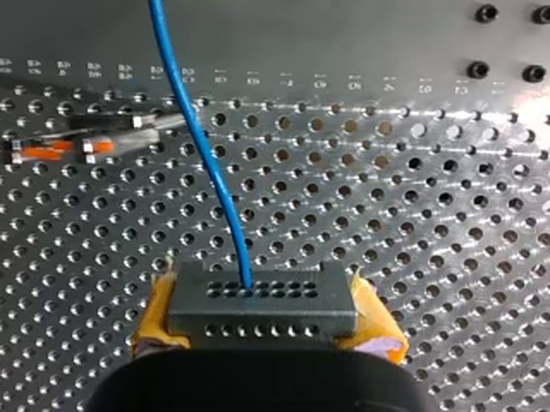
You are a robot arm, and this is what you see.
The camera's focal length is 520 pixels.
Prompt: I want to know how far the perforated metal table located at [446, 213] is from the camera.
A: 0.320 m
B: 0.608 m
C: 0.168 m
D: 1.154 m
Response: A

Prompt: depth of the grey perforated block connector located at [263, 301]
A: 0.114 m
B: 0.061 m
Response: A

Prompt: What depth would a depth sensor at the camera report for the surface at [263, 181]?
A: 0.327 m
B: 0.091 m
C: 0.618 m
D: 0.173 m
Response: A

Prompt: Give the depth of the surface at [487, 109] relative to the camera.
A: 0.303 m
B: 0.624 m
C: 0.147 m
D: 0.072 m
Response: A

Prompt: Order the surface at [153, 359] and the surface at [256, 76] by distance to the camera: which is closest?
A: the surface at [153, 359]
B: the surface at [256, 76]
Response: A

